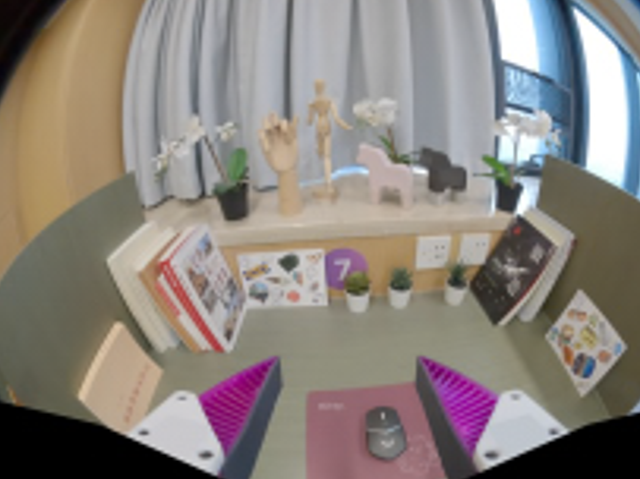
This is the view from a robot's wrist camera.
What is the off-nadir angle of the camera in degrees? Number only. 63
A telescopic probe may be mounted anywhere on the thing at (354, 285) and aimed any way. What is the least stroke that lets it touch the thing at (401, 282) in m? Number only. 0.06
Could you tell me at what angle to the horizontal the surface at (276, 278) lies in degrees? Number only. 80
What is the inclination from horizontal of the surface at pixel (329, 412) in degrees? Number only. 0
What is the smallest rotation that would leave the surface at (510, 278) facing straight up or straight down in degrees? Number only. 65
